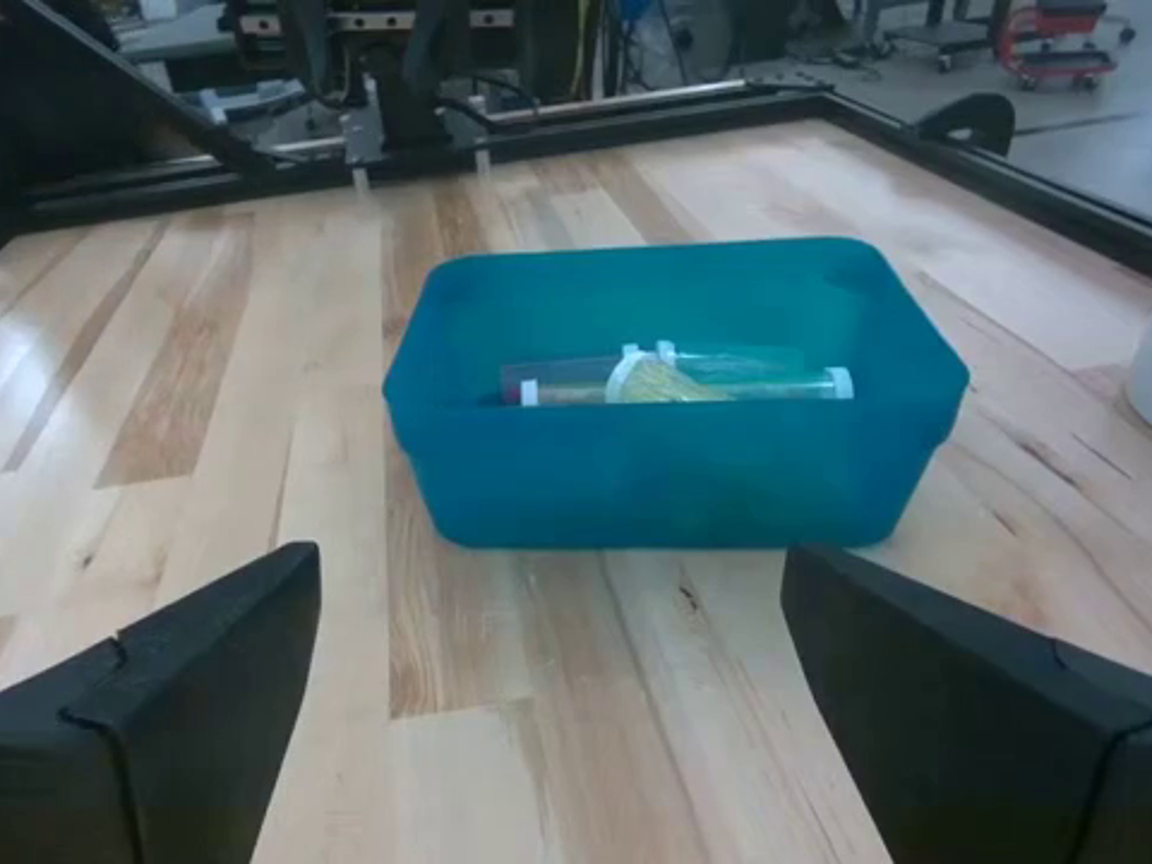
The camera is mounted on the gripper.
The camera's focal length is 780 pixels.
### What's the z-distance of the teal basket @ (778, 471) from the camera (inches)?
About 9.8 in.

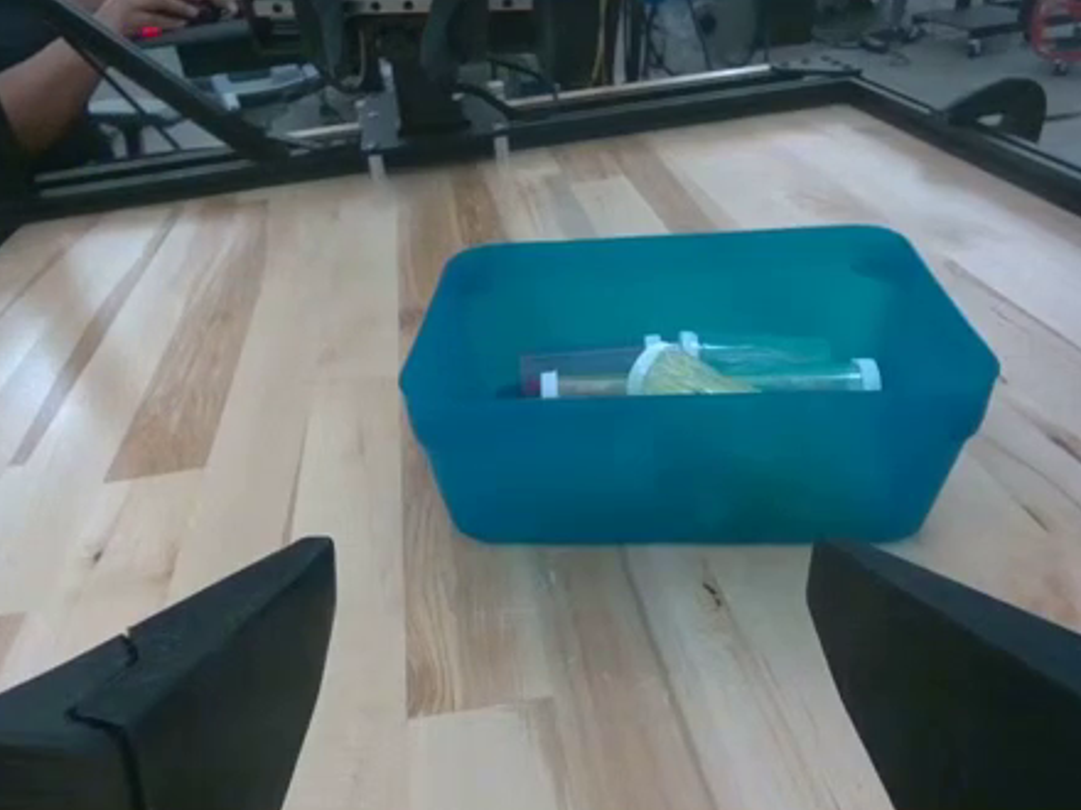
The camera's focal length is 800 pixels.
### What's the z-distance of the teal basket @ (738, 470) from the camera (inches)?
About 10.0 in.

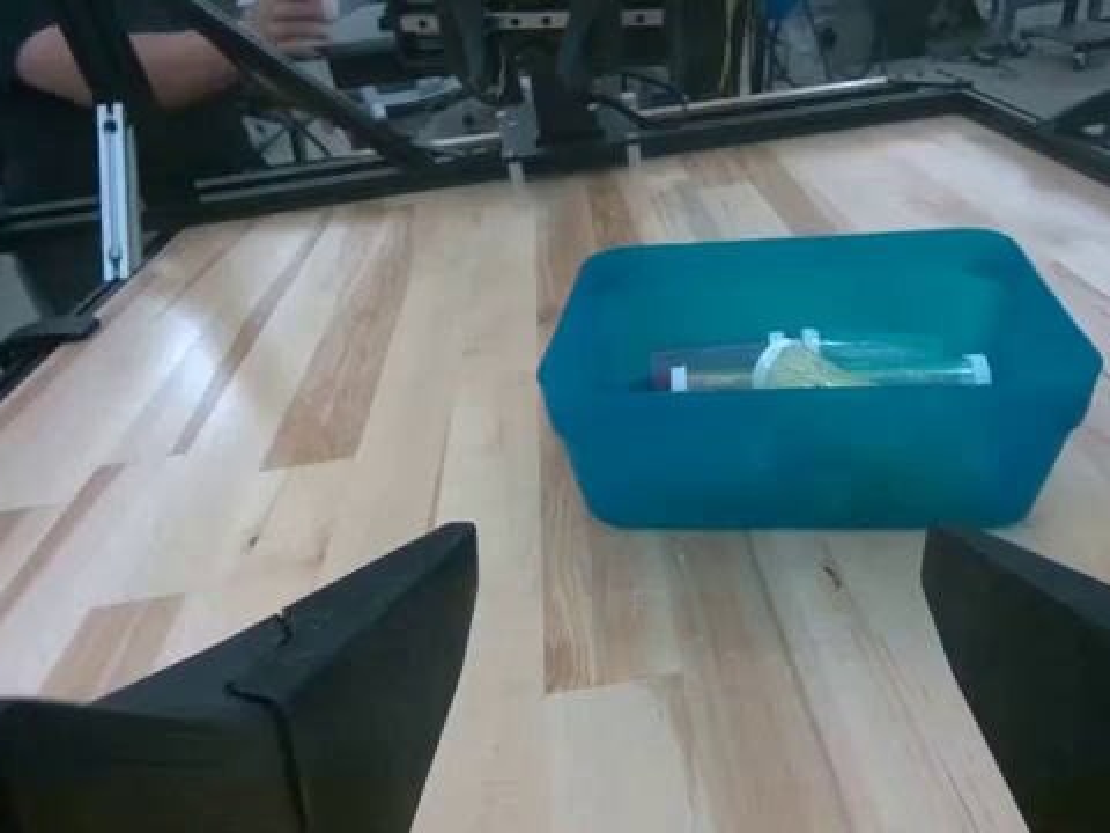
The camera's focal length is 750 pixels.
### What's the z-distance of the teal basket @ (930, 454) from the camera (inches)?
About 9.8 in.

